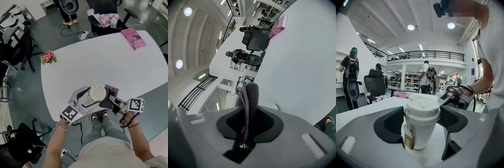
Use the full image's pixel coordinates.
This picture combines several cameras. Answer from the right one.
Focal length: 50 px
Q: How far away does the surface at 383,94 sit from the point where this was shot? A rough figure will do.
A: 105 cm
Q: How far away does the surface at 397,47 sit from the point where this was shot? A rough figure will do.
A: 472 cm
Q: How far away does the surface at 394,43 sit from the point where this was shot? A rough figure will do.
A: 426 cm
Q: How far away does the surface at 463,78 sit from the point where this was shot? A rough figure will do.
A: 298 cm
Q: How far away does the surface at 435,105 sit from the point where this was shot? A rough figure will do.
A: 8 cm
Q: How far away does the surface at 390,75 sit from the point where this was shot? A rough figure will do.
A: 595 cm
